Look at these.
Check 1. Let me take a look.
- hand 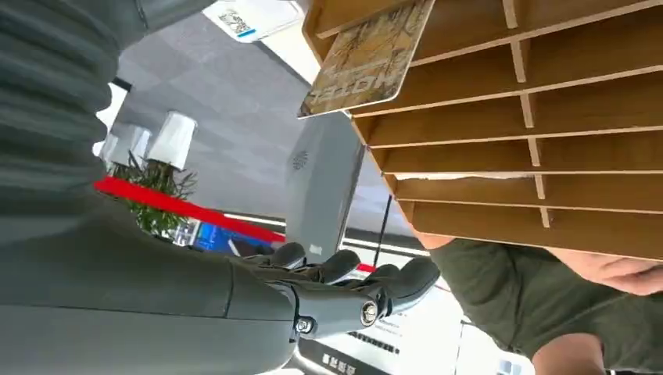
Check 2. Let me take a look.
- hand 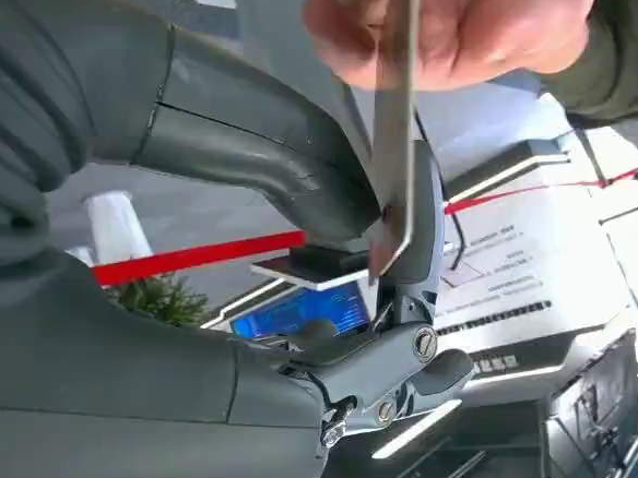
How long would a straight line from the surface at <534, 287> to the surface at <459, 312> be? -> 108.4cm
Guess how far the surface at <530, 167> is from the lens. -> 490.8cm
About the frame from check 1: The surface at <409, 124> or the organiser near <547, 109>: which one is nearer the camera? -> The organiser near <547, 109>
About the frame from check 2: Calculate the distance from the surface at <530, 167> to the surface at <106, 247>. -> 413.9cm
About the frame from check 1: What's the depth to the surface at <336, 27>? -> 17.5cm
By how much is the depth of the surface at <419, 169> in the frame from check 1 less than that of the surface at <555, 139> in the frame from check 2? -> 502.8cm
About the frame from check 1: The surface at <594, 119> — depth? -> 14.9cm
